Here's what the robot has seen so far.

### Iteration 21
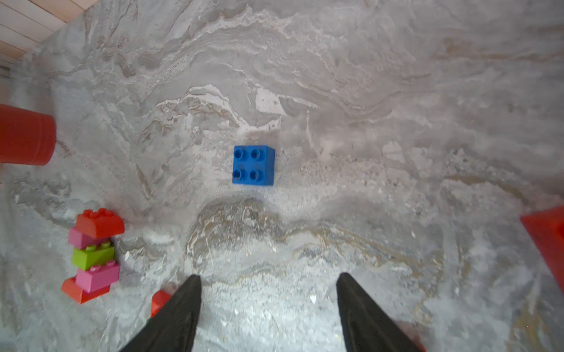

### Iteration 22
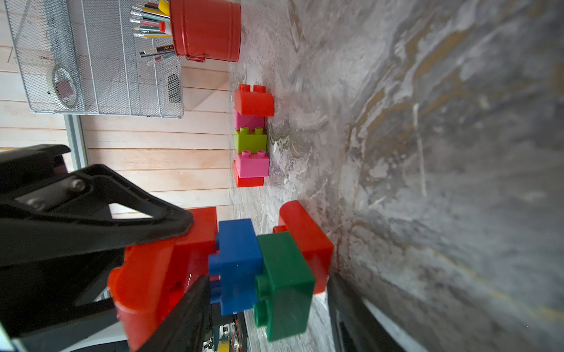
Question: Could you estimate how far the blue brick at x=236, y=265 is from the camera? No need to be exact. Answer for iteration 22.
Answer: 3 in

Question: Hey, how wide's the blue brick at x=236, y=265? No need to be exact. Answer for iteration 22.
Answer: 1 in

